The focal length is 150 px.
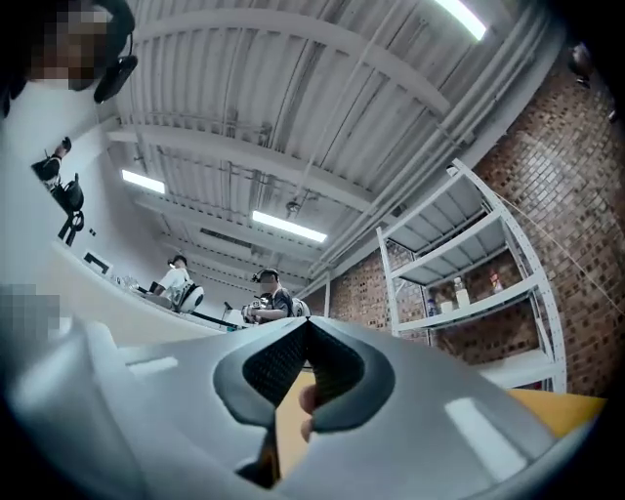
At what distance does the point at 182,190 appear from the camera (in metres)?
2.333

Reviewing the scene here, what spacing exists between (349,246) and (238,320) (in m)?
2.051

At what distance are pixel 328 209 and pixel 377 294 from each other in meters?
1.532

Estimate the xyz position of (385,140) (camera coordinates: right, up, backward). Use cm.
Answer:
(91.3, 130.6, -149.6)

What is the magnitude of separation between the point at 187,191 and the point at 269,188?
1.810 m

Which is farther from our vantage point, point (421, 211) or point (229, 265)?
point (229, 265)

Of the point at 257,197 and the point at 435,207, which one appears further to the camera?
the point at 257,197

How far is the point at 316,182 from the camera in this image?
1758 millimetres

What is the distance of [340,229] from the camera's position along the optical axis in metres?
2.760

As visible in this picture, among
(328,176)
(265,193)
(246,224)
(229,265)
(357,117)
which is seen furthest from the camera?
(229,265)

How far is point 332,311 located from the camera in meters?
2.785

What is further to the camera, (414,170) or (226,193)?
(226,193)

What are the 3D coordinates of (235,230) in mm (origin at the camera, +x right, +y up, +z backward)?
(-1556, 295, -2838)

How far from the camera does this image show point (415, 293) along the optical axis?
54.68 inches

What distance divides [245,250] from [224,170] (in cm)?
177.1

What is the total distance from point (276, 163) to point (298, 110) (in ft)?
2.297

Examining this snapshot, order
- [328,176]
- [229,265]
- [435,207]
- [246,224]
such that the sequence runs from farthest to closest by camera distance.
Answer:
[229,265] > [246,224] > [328,176] > [435,207]

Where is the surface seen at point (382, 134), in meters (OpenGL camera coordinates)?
(0.860, 1.352, -1.450)

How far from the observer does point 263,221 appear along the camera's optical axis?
6.775 ft

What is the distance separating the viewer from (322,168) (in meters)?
1.929

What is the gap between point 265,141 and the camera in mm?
1688

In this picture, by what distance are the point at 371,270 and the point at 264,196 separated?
2.148 metres

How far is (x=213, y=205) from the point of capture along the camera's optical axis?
260.8 cm
